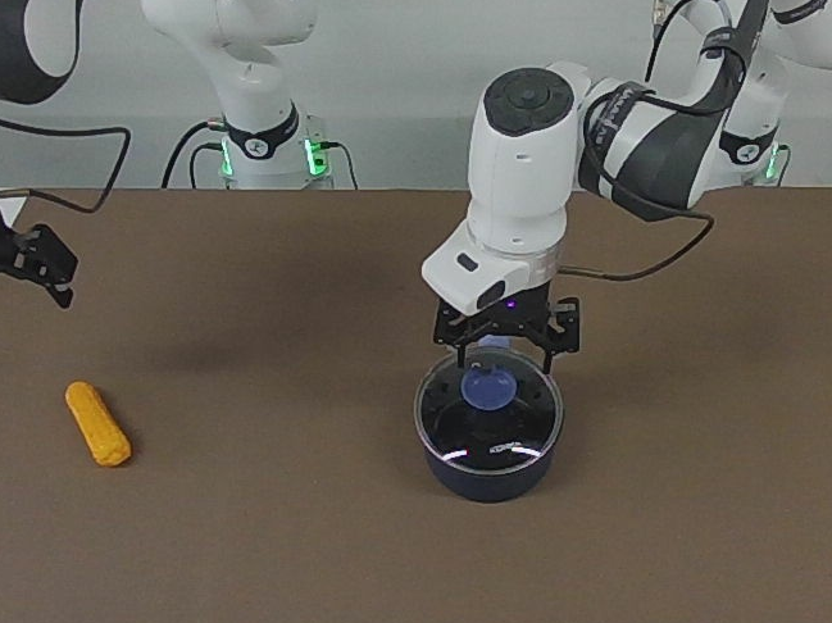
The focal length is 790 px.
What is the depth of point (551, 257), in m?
0.692
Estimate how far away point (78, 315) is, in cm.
108.5
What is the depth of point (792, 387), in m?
1.026
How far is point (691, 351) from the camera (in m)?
1.068
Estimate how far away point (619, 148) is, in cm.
63.9
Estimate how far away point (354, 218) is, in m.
1.206
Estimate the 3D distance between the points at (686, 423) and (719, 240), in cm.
33.2
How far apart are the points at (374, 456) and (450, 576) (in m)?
0.176
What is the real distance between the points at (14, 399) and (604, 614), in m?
0.779
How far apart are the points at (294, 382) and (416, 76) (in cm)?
104.1
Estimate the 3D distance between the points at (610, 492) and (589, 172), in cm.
43.5
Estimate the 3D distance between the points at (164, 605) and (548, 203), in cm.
60.9
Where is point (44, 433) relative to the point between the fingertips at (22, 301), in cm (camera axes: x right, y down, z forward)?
-6.7, 15.7, 16.1
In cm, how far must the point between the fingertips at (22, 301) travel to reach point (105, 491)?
25.2
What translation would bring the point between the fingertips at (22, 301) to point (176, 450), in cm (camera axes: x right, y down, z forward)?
10.0, 17.7, 15.2
